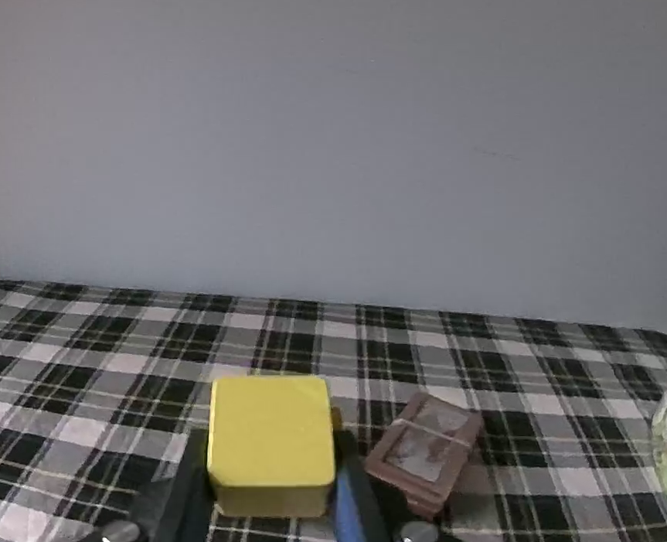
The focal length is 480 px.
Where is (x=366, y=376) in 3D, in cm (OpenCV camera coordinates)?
(2.2, 6.7, 29.9)

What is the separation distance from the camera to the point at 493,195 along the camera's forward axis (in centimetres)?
36.2

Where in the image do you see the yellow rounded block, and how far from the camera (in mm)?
(270, 444), 101 mm

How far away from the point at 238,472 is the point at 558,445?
0.736 ft

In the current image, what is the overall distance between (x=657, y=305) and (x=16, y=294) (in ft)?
2.015

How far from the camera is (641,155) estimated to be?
1.123 feet

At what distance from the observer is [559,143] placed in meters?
0.344

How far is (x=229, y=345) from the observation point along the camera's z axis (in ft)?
1.048

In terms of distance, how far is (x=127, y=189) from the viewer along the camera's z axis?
0.362 metres

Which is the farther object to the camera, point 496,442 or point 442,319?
point 442,319

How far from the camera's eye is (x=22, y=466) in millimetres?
188

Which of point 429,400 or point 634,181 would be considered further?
point 634,181

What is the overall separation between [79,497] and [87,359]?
0.411 ft

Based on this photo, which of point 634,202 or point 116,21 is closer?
point 116,21

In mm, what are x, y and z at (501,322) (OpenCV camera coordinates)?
(144, 41, 386)

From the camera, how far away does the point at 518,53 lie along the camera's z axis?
1.046 ft

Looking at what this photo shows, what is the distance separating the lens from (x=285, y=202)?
14.46 inches

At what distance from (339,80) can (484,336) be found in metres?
0.224
